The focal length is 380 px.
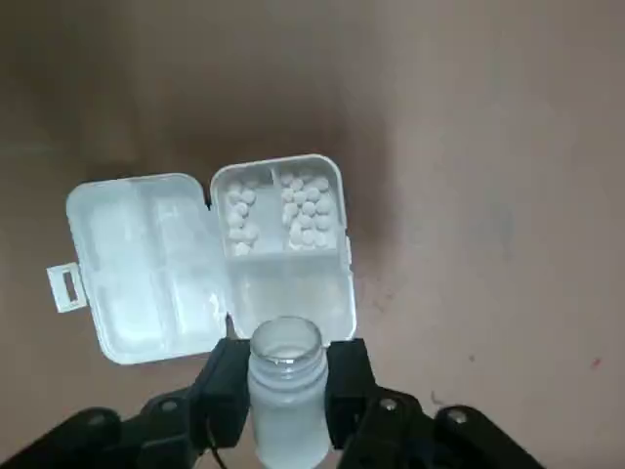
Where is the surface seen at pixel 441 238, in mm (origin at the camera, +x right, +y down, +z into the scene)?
(76, 0, 226)

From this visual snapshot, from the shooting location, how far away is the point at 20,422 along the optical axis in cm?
26.9

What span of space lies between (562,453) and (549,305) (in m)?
0.109

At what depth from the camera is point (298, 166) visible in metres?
0.203

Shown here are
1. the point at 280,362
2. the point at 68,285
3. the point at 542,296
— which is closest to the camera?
the point at 280,362

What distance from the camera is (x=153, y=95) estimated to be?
0.710 ft

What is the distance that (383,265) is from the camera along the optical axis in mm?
232

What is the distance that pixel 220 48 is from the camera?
0.209m

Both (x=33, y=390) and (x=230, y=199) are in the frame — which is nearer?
(x=230, y=199)

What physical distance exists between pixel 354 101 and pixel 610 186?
15.5 cm

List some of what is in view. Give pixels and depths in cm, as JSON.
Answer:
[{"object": "white medicine box", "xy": [216, 256], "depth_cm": 22.1}, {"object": "translucent white medicine bottle", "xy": [285, 401], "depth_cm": 11.5}]

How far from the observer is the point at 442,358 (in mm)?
243

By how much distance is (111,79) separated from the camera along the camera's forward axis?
216mm

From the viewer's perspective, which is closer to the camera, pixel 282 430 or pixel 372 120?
pixel 282 430

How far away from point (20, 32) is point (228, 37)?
0.118m

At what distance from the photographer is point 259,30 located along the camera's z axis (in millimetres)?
206

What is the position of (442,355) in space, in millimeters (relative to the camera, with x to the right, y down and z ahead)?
(82, 75, 243)

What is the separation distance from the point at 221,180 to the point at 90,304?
0.105 meters
